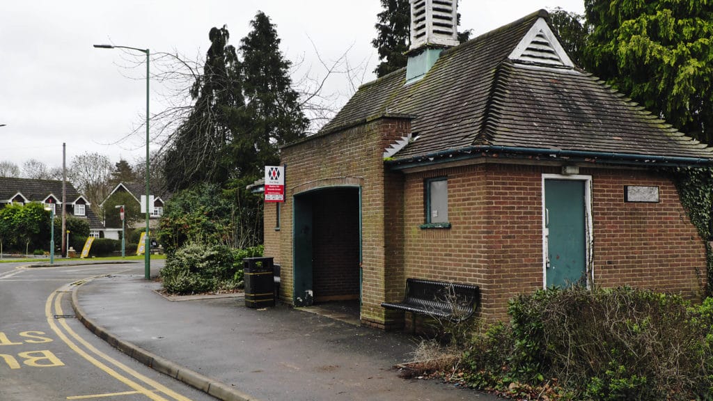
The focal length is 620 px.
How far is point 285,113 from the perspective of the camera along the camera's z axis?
2798cm

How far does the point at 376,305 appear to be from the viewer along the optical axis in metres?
11.3

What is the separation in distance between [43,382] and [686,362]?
7.39m

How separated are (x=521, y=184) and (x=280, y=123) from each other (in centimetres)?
1867

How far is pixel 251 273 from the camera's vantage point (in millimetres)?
14523

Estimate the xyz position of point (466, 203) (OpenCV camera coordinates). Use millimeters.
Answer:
(1728, 49, 9688)

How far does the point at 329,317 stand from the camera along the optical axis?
42.3 feet

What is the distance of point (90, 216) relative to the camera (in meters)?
65.9

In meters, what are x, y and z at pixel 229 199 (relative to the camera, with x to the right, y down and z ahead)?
(-4.83, -0.04, 23.50)

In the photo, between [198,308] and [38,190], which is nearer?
[198,308]

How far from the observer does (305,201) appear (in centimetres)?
1468

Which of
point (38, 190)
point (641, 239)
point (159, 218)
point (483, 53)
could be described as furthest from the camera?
point (38, 190)

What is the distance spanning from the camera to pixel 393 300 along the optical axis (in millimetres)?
11094

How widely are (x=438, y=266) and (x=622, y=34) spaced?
32.2 feet

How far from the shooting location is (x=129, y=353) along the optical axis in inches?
382

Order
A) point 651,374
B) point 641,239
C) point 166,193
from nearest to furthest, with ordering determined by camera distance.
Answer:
1. point 651,374
2. point 641,239
3. point 166,193

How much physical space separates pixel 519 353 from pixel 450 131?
4590 mm

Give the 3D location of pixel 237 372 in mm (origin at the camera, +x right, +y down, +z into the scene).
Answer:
(-1544, 2229, 8000)

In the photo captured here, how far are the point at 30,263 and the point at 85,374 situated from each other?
1188 inches

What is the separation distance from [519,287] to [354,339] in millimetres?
2829

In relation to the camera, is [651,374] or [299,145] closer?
[651,374]

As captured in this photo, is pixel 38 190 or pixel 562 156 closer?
pixel 562 156

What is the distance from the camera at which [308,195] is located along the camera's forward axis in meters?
14.6
